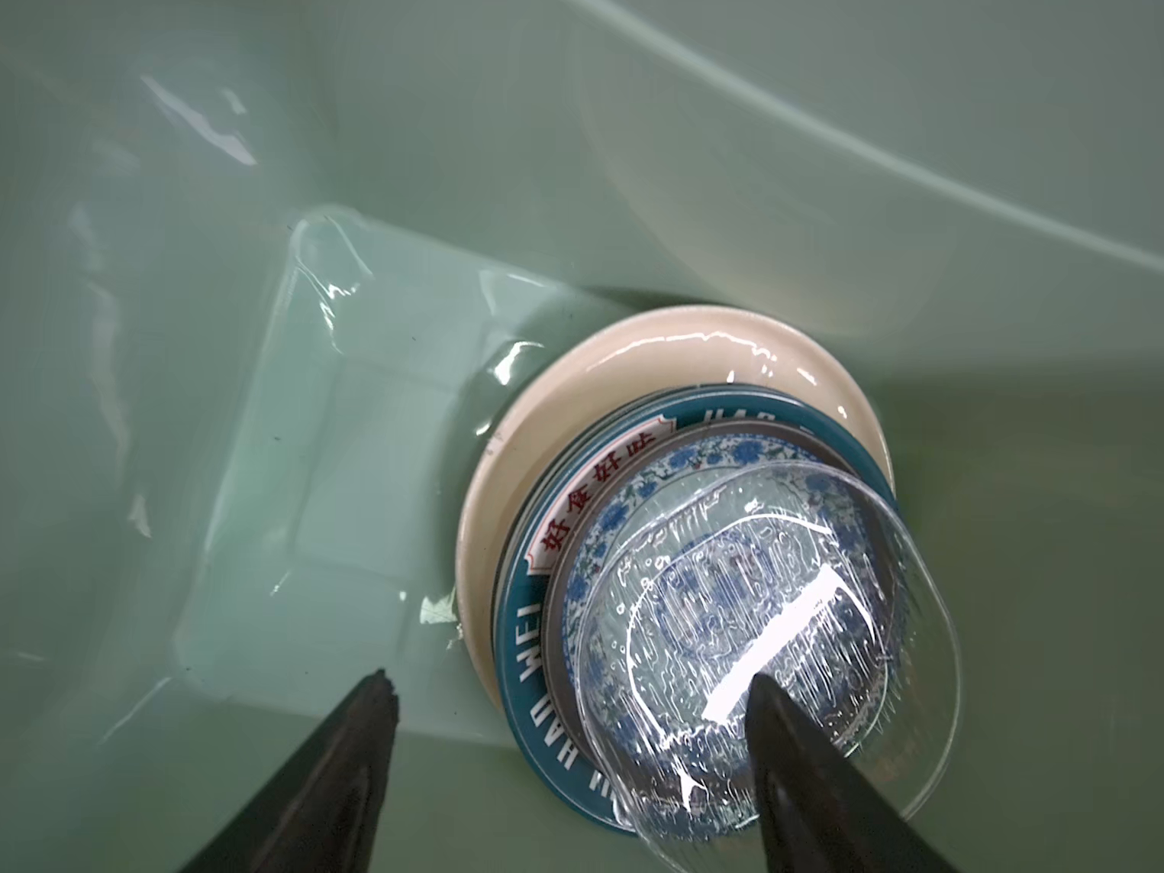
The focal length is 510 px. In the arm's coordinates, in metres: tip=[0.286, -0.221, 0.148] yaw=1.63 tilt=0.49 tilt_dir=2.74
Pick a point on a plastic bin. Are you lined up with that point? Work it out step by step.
Plastic bin: at (85, 275)
Where the gripper would land: (509, 543)
Error right in the image ≈ -0.106 m
Error up in the image ≈ 0.079 m
Image right, in the arm's axes = (cos(yaw), sin(yaw)) = (cos(1.63), sin(1.63)) = (-0.059, 0.998)
Image up, in the arm's axes = (-sin(yaw), cos(yaw)) = (-0.998, -0.059)
Move = error right · image right + error up · image up = -0.106 · (-0.059, 0.998) + 0.079 · (-0.998, -0.059) = (-0.073, -0.110) m
Goal = tip + move = (0.286, -0.221) + (-0.073, -0.110) = (0.213, -0.331) m
Length of the move = √((-0.073)² + (-0.110)²) = 0.132 m
Lined up (within 0.02 m)? 0.132 ≥ 0.02, so no
